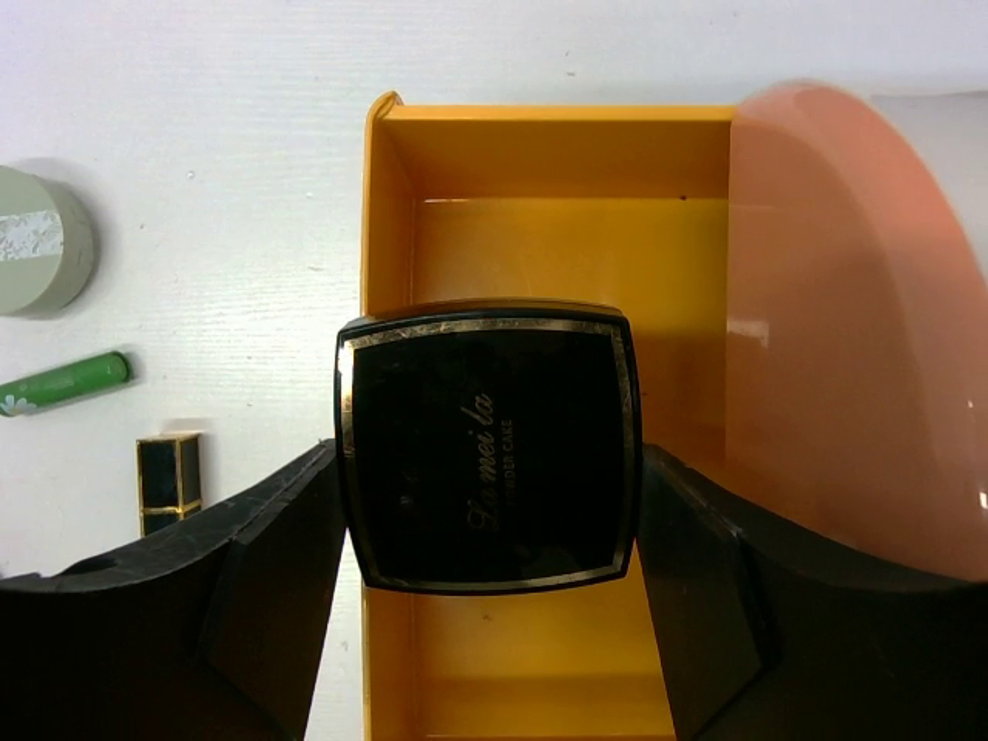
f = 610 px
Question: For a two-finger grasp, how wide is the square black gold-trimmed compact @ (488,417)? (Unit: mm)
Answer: 64

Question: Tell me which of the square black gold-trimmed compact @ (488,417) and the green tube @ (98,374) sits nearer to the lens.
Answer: square black gold-trimmed compact

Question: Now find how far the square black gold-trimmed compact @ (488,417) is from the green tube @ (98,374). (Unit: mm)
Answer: 275

